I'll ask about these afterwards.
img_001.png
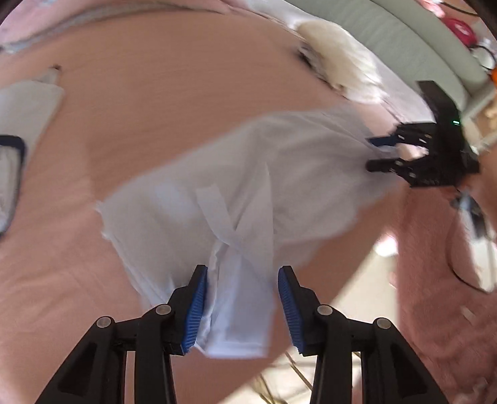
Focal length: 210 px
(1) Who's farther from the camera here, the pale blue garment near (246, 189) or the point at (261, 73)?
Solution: the point at (261, 73)
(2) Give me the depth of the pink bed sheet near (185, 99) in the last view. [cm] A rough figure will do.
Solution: 23 cm
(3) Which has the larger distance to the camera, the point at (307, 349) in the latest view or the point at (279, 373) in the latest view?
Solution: the point at (279, 373) in the latest view
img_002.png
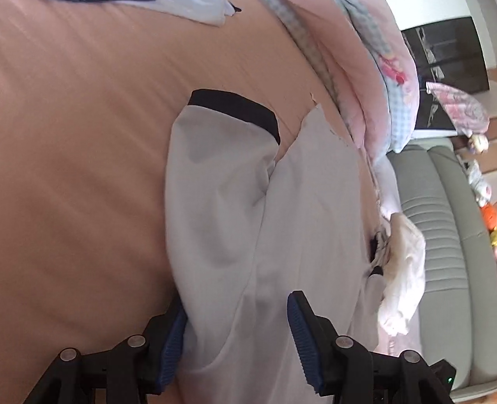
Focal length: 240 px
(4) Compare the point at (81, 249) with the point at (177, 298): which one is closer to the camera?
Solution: the point at (81, 249)
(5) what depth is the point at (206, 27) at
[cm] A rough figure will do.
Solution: 21 cm
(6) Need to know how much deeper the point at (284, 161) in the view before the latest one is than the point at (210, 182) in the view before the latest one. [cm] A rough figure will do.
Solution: 3 cm
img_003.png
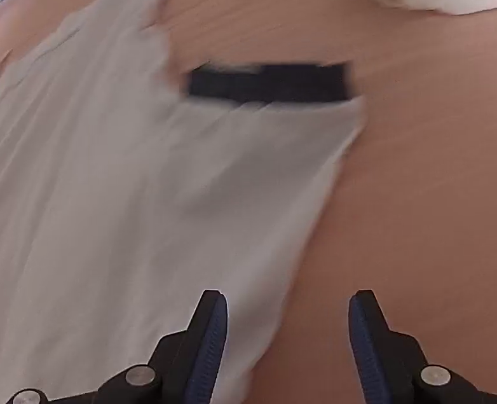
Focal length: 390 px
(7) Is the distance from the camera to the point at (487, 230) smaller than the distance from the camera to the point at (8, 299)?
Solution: yep
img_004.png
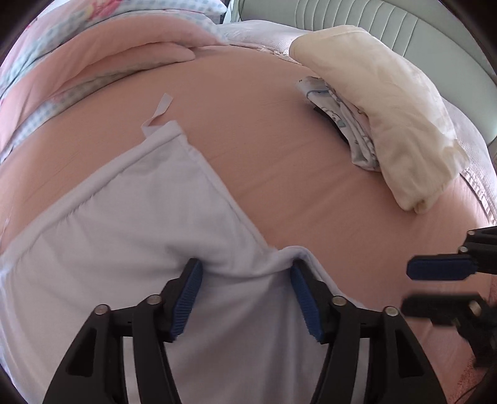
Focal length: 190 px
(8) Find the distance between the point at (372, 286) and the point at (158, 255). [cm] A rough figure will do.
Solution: 16 cm
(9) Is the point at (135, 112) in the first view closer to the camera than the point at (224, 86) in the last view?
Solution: yep
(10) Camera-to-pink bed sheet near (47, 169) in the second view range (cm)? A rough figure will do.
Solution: 7 cm
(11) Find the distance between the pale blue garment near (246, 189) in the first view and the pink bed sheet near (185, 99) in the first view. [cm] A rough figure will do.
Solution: 15 cm
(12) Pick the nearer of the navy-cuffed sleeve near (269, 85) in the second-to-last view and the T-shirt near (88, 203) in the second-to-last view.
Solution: the navy-cuffed sleeve
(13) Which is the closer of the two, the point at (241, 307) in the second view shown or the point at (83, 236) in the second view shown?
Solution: the point at (83, 236) in the second view shown
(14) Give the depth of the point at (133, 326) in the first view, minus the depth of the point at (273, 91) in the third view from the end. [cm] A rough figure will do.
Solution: -22 cm
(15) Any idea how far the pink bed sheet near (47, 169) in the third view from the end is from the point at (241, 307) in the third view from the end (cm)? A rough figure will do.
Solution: 12 cm
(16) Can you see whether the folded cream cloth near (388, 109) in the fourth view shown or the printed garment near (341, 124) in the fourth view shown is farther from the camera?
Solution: the printed garment
